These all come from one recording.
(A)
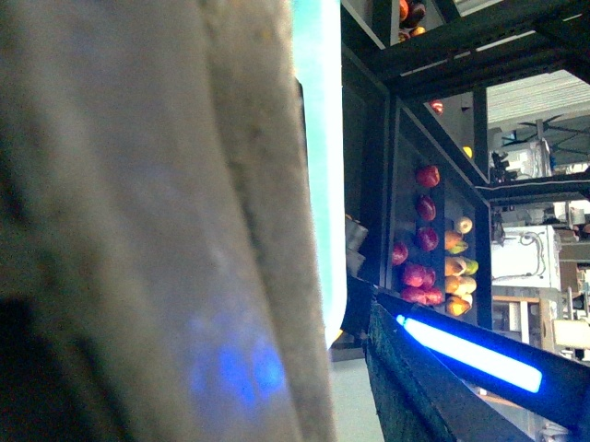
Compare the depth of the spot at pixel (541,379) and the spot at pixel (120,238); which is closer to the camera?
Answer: spot at pixel (120,238)
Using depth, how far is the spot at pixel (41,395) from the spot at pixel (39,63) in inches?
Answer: 3.2
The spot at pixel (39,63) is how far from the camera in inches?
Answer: 3.5
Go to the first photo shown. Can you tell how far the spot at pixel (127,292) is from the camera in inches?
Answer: 3.6
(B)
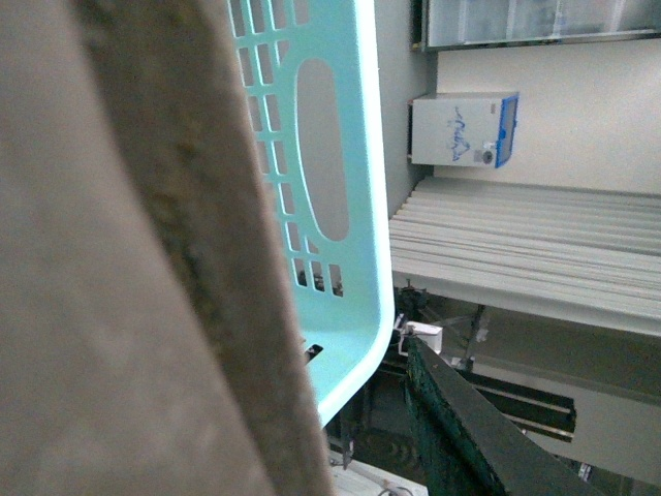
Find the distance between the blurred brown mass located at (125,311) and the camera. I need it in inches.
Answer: 3.0
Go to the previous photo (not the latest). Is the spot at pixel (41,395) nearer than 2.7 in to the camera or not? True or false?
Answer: false
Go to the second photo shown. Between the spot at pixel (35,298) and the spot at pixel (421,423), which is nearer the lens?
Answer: spot at pixel (35,298)
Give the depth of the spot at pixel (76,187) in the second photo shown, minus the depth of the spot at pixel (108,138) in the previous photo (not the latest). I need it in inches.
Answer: -1.0
